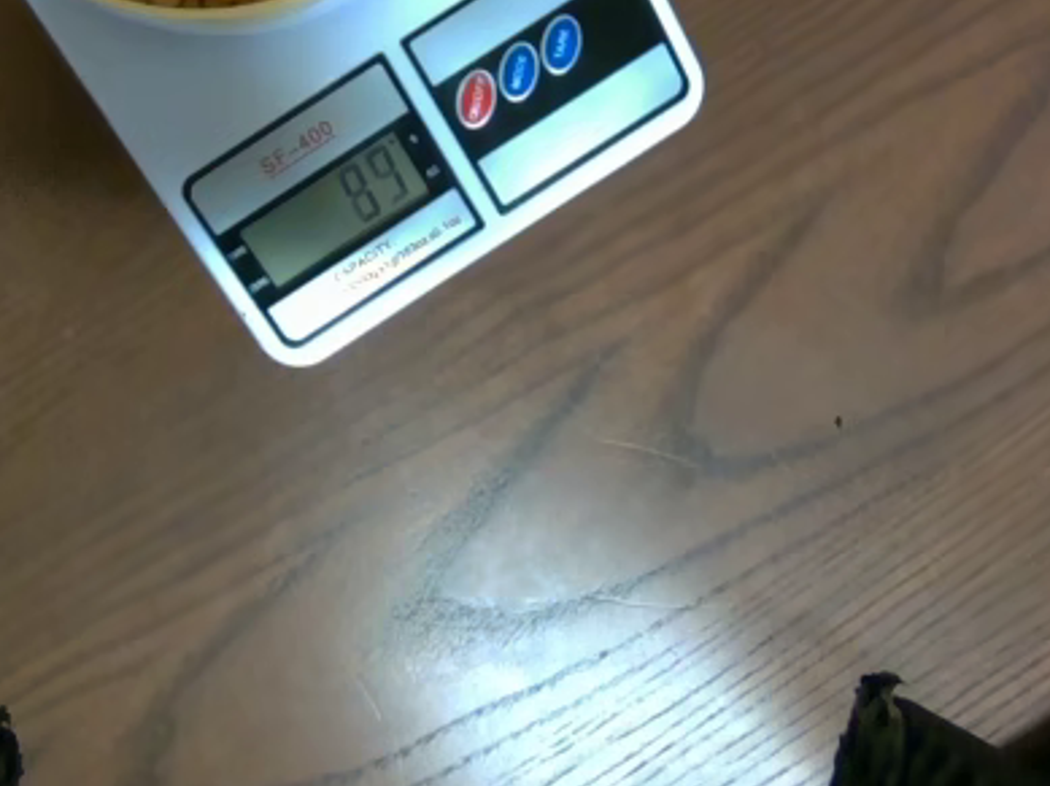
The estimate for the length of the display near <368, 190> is 5.1 centimeters.
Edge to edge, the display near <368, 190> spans 2.0 centimeters.
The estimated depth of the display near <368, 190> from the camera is 24.8 centimeters.
